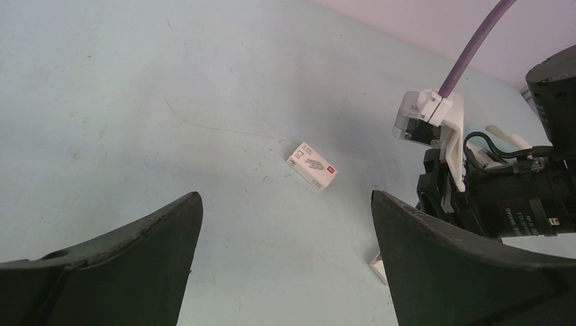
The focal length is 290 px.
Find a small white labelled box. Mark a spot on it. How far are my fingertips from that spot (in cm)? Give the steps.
Where the fingertips would meet: pixel (286, 198), depth ≈ 14.9 cm
Small white labelled box: pixel (306, 162), depth ≈ 33.3 cm
Forward = object depth − fingertip depth = 33.3 − 14.9 = 18.4 cm
Right of the fingertips ≈ 2.1 cm
Down from the fingertips ≈ -1.9 cm
Total distance = √(forward² + right² + down²) = √(18.4² + 2.1² + (-1.9)²) = 18.6 cm
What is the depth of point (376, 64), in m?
0.567
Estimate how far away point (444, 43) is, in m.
0.700
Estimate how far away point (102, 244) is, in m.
0.082
